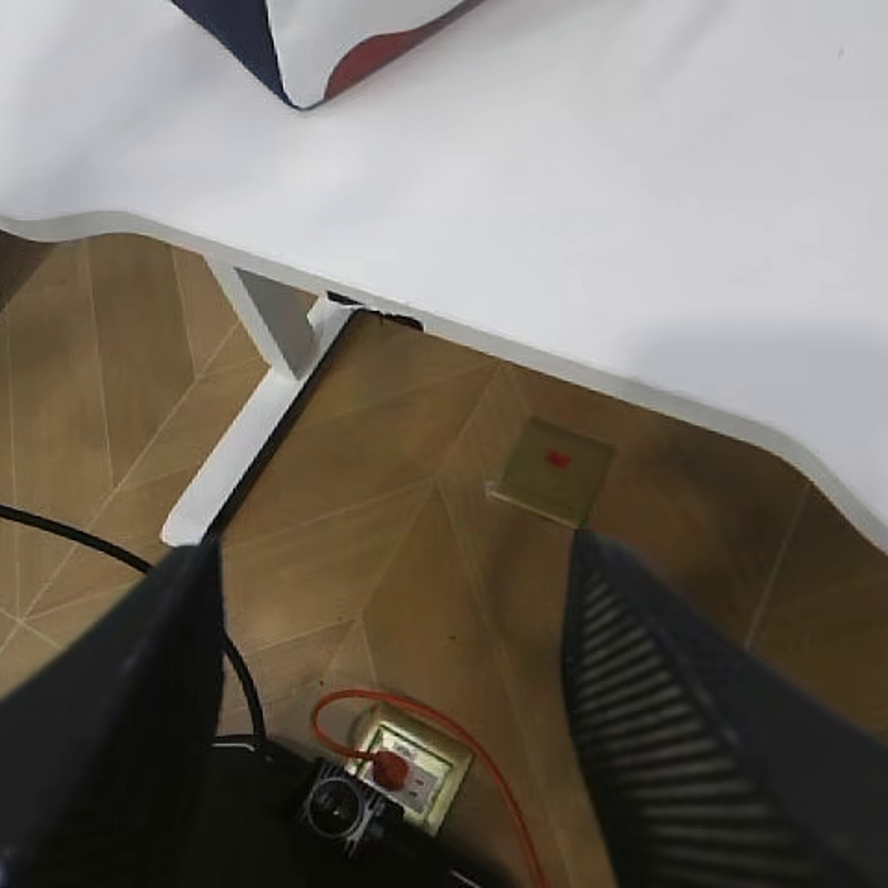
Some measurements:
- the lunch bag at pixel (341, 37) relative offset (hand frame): Left: 1 inch / up: 2 inches / forward: 14 inches.
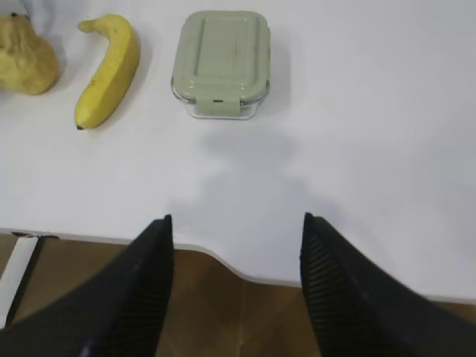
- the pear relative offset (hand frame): Left: 9 inches / up: 0 inches / forward: 13 inches.
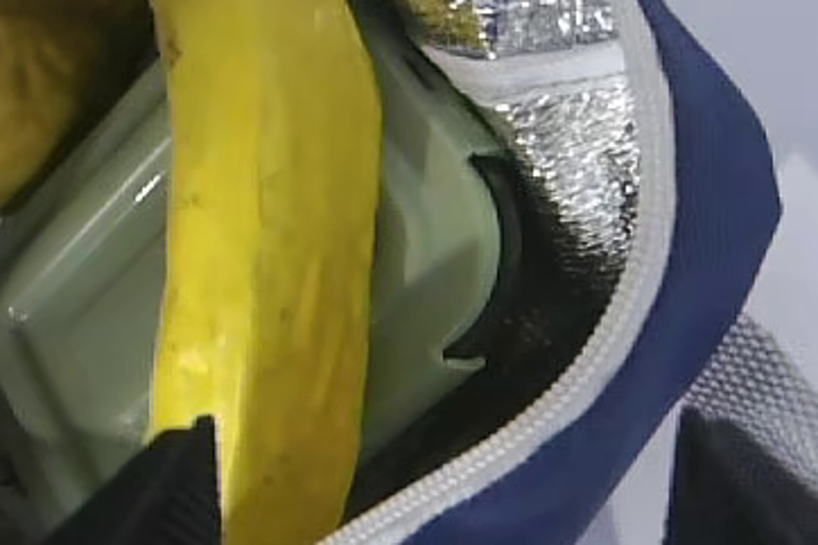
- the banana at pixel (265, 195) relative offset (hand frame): Left: 1 inch / up: 0 inches / forward: 3 inches.
